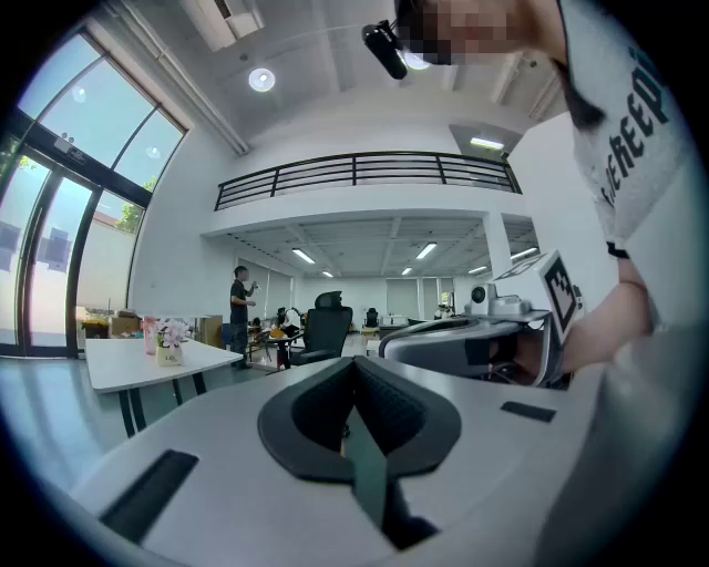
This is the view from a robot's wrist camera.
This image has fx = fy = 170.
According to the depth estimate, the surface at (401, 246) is 4.1 m from the camera.
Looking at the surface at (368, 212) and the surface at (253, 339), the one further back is the surface at (253, 339).
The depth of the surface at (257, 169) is 3.0 m.
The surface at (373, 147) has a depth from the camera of 2.7 m.
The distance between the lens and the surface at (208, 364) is 0.6 m.
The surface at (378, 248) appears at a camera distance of 4.3 m.
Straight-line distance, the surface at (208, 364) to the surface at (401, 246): 4.2 m.
